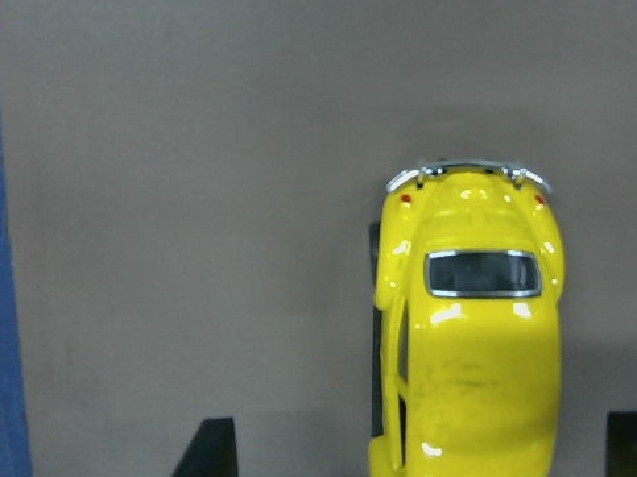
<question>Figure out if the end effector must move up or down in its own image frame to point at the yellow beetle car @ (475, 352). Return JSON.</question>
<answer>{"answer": "up"}</answer>
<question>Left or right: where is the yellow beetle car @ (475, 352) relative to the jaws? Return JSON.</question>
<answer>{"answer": "right"}</answer>
